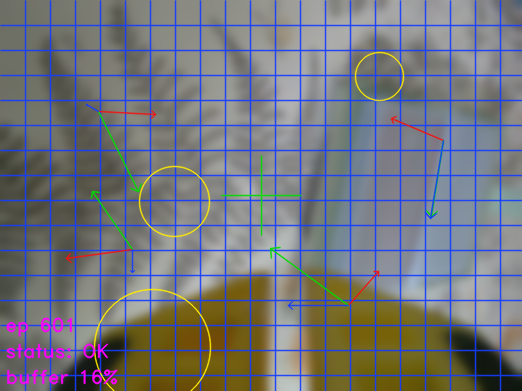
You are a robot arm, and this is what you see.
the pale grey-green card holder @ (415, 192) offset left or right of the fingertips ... right: 6.4 cm
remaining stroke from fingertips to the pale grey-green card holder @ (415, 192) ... 10.1 cm
